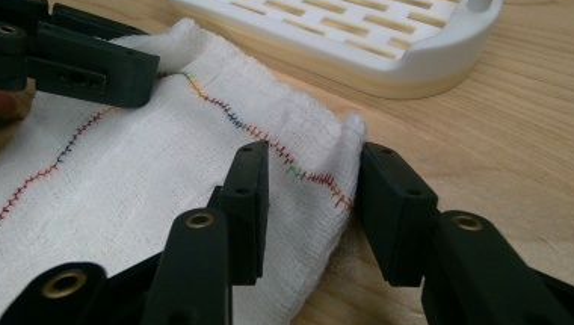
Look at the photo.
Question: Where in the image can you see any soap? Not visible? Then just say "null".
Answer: null

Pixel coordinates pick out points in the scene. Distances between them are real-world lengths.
Question: Could you work out the distance between the point at x=541, y=206 and the point at x=437, y=148?
Answer: 35 mm

Question: For this image, determine the depth of the point at x=260, y=21.
Answer: 142 mm

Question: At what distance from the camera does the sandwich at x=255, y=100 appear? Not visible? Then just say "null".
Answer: null

